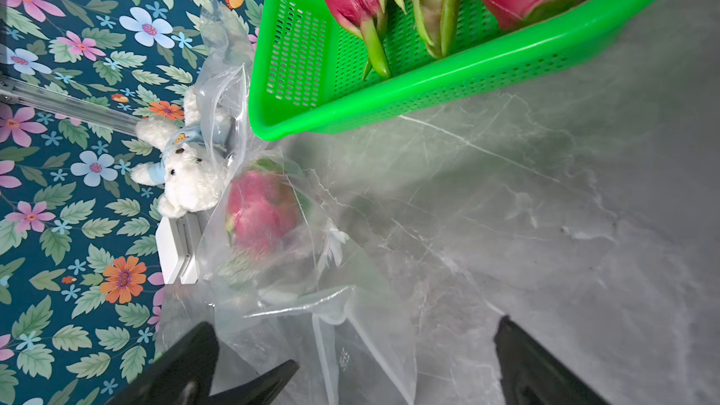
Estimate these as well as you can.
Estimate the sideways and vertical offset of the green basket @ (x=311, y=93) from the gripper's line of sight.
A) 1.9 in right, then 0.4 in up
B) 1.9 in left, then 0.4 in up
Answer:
B
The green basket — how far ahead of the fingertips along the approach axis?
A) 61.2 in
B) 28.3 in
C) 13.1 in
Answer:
C
